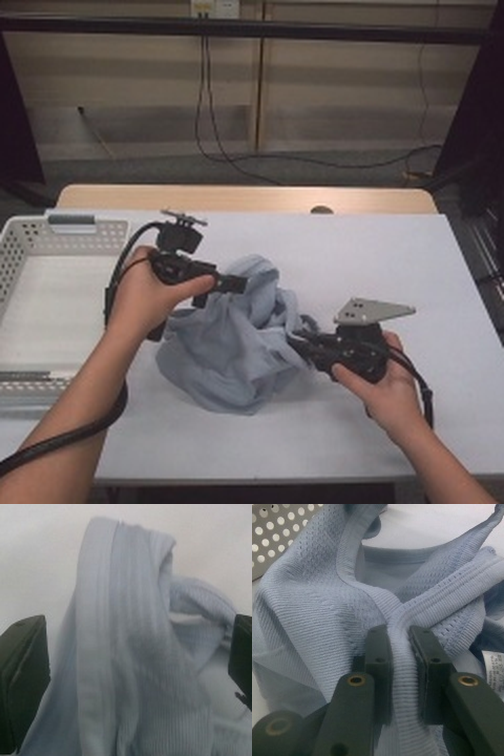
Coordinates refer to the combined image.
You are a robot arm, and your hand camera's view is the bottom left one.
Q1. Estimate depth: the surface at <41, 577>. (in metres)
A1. around 0.230 m

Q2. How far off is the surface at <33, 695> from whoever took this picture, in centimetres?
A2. around 8.3 cm

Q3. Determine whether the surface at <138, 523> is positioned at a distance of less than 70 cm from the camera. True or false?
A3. true

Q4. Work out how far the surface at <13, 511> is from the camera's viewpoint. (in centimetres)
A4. around 24.5 cm

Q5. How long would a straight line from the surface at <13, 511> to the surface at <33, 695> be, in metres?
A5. around 0.216 m

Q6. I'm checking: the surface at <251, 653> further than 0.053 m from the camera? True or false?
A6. true

